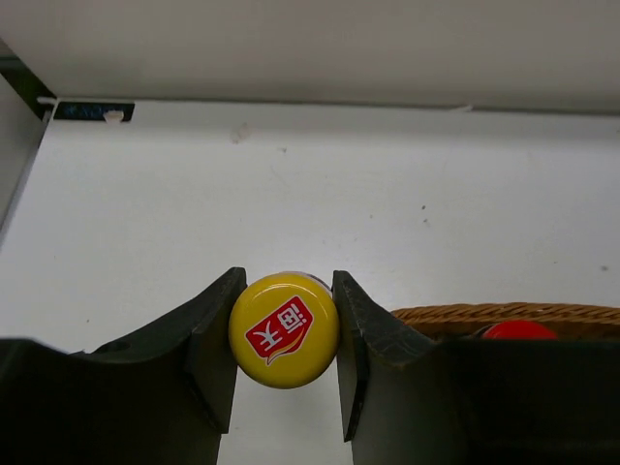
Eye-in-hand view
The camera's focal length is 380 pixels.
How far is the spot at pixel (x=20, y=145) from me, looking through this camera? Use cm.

about 52.4 cm

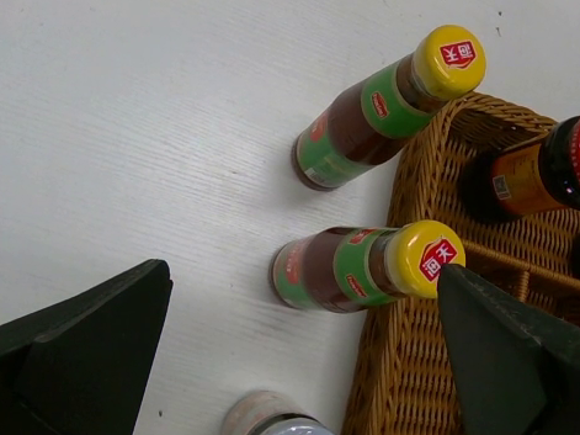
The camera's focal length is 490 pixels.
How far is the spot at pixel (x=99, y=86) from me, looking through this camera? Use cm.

about 35.8 cm

